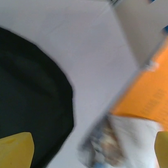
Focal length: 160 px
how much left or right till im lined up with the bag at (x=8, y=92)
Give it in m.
0.149 metres left
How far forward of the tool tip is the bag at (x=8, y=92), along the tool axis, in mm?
178 millimetres
